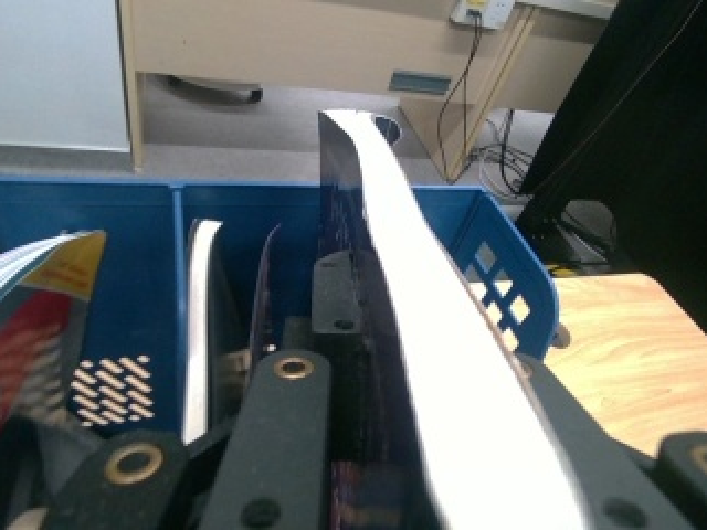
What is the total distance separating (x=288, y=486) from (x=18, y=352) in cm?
19.2

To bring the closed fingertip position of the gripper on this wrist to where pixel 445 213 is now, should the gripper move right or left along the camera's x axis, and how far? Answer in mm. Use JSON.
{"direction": "right", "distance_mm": 49}

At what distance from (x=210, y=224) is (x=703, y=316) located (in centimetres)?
162.8

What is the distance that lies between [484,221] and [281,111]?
1862mm

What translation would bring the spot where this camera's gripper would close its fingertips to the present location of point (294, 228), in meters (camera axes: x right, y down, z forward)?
(-0.034, -0.026, 0.134)

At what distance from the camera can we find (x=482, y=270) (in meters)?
0.274

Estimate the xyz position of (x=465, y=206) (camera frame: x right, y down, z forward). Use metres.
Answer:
(0.063, -0.033, 0.277)

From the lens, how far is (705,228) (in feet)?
4.655

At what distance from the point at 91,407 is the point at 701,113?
1709 mm

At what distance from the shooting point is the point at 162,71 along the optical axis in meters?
1.357

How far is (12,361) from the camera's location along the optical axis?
187 mm

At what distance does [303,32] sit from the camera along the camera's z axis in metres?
1.377

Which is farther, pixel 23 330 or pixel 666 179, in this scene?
pixel 666 179

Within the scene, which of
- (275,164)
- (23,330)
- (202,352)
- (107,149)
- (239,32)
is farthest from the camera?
(275,164)

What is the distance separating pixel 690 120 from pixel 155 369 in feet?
5.553

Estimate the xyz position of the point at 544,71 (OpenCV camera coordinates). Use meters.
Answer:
(0.662, -0.674, 1.702)

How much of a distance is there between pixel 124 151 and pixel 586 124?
4.729 feet

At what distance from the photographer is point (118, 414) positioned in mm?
332

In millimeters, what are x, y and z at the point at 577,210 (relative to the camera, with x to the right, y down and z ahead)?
(846, -205, 1862)

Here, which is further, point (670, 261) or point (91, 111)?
point (670, 261)

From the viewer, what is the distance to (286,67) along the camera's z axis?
4.743 ft

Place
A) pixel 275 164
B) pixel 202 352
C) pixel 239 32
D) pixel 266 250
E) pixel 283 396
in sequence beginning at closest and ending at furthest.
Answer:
pixel 283 396 → pixel 202 352 → pixel 266 250 → pixel 239 32 → pixel 275 164

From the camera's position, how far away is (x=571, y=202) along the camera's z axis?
6.019ft

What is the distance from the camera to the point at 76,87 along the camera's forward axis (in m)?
1.277

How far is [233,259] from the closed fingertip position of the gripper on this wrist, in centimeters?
15.0

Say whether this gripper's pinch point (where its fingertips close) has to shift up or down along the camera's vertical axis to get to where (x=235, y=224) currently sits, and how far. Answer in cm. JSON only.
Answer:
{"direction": "up", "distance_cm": 2.8}

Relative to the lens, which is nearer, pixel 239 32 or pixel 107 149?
pixel 239 32
